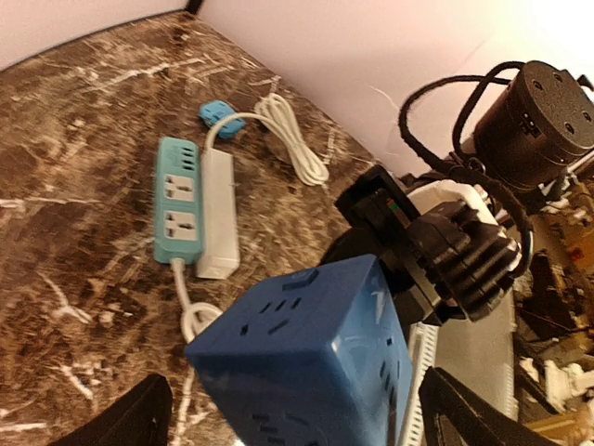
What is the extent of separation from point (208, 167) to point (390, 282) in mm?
273

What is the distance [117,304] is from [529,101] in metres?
0.358

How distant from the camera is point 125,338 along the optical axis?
26.5 cm

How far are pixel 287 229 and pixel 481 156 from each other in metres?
0.313

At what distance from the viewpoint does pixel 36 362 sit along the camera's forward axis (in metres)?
0.204

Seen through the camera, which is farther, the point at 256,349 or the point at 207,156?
the point at 207,156

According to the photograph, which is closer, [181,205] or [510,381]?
[181,205]

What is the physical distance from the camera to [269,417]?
0.293 ft

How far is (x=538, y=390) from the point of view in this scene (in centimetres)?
64.7

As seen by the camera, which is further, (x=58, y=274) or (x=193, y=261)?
(x=193, y=261)

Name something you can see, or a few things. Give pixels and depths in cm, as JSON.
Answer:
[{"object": "teal power strip", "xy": [177, 200], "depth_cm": 33.9}]

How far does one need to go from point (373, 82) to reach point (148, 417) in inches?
29.90

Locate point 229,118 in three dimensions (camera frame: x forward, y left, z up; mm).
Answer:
(463, 90, 161)

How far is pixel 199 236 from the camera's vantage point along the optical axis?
13.07 inches

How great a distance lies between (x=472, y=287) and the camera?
0.260 ft

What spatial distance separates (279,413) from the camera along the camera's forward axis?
0.283 ft

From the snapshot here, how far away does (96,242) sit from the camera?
293mm

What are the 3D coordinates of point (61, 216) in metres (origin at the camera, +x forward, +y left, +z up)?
(0.281, 0.243, 0.009)
